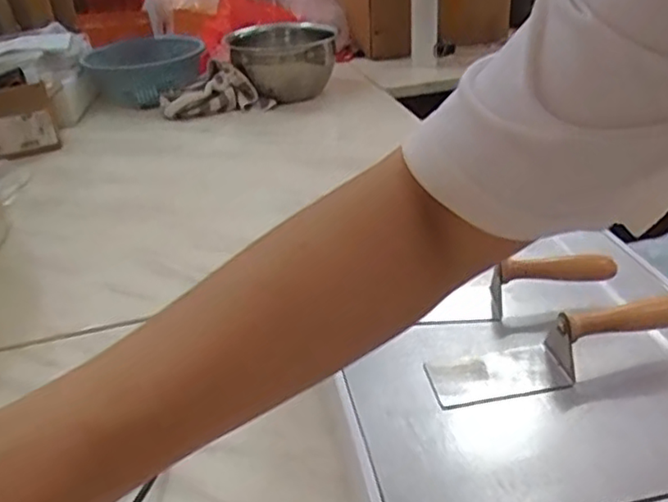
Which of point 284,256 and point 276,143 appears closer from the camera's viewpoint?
point 284,256

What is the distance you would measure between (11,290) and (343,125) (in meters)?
0.899

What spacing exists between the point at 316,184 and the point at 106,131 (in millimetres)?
508

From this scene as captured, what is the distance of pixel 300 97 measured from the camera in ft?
5.488

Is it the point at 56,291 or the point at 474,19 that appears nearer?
the point at 56,291

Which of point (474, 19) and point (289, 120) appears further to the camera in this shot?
point (474, 19)

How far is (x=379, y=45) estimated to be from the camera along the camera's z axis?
1.855 meters

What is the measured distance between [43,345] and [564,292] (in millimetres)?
621

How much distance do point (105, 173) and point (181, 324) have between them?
3.709 ft

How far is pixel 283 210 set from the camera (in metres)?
1.344

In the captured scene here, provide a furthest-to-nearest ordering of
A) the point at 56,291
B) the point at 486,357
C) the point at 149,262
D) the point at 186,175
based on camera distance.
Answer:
the point at 186,175
the point at 149,262
the point at 56,291
the point at 486,357

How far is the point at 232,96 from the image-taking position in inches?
63.05

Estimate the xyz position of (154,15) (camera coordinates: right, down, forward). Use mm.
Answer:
(-666, -875, 2361)

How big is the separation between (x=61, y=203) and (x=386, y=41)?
1083mm

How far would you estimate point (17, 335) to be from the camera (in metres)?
0.807

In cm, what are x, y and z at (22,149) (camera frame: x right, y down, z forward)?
(-68.3, -22.2, 139.9)

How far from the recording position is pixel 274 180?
1.361 m

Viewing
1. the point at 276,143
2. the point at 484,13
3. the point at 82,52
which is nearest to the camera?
the point at 276,143

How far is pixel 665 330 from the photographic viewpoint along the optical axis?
0.475m

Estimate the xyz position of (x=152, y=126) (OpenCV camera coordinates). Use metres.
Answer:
(-0.435, -0.297, 1.524)

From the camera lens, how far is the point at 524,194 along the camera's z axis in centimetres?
28.1

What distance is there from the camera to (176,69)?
5.668 ft

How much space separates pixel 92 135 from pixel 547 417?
128.4 cm
